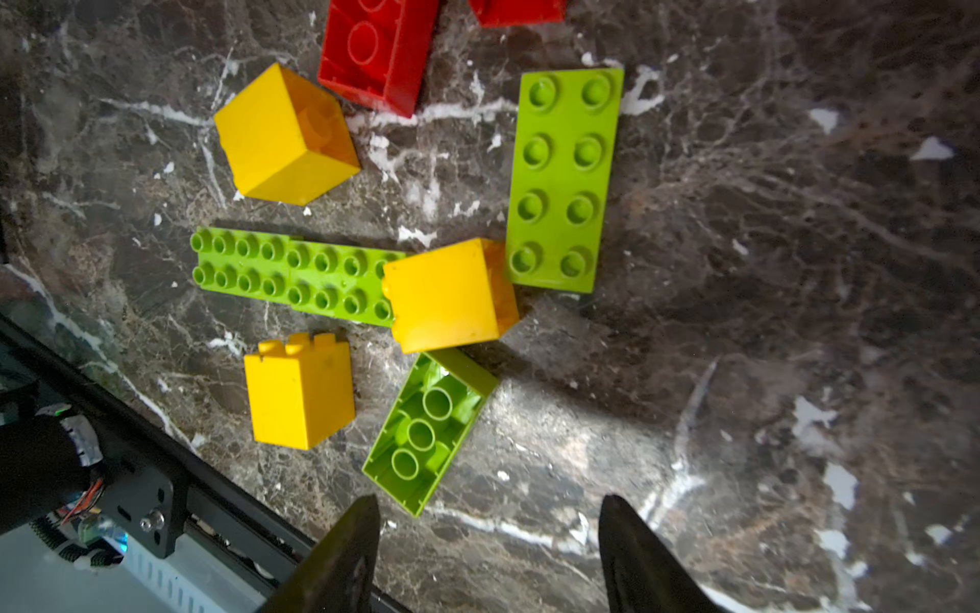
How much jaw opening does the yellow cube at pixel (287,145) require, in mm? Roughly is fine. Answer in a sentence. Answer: The true width of the yellow cube at pixel (287,145) is 49 millimetres.
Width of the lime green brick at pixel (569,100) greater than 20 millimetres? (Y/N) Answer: Y.
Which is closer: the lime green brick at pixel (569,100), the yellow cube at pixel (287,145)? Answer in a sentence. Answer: For the lime green brick at pixel (569,100) versus the yellow cube at pixel (287,145), closer to the camera is the lime green brick.
